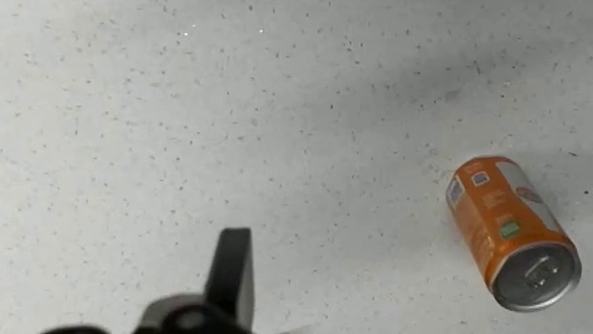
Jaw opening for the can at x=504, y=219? 5.5 cm
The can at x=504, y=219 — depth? 40.0 cm
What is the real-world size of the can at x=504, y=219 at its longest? 10.4 cm
